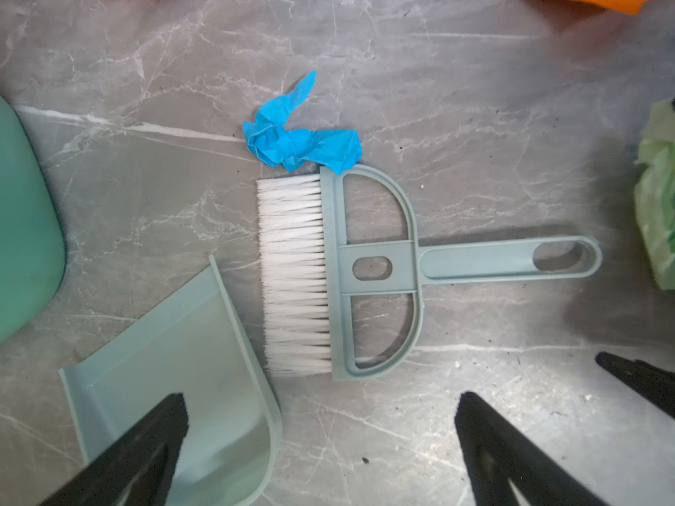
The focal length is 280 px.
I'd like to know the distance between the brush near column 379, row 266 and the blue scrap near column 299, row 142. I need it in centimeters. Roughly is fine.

8 cm

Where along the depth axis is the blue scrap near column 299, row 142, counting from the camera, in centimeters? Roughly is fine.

16 cm

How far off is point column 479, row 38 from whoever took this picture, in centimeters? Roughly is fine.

15 cm

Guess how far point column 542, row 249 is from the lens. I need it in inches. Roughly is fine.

6 in

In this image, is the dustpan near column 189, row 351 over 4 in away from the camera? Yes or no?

yes

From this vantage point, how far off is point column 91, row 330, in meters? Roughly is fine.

0.18 m

